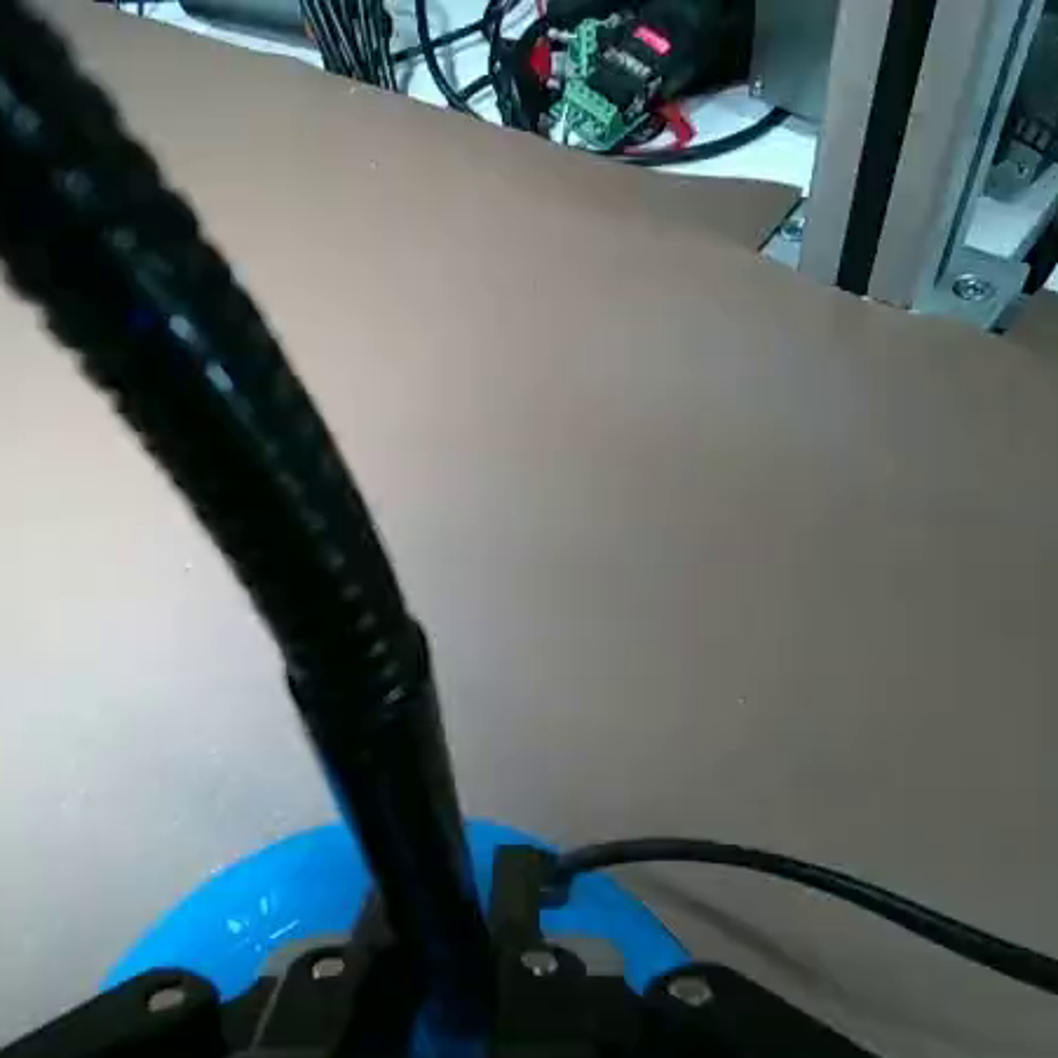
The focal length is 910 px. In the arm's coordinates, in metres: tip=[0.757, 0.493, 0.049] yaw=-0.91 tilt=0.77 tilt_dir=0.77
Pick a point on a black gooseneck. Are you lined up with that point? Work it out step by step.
Black gooseneck: pixel (313, 519)
Going straight down, the gripper lands at: (464, 885)
Error right in the picture ≈ 0.008 m (measured parallel to the ground, though from here the point appears left of the landing spot)
Error up in the picture ≈ -0.014 m (measured parallel to the ground, though from here the point appears above the landing spot)
Picture right, in the arm's axes = (cos(yaw), sin(yaw)) = (cos(-0.91), sin(-0.91)) = (0.614, -0.790)
Picture up, in the arm's axes = (-sin(yaw), cos(yaw)) = (0.790, 0.614)
Move = error right * picture right + error up * picture up = 0.008 * (0.614, -0.790) + (-0.014) * (0.790, 0.614) = (-0.006, -0.015) m
Goal = tip + move = (0.757, 0.493) + (-0.006, -0.015) = (0.751, 0.478) m
Length of the move = sqrt((-0.006)^2 + (-0.015)^2) = 0.016 m
Lined up (within 0.02 m)? 0.016 < 0.02, so yes
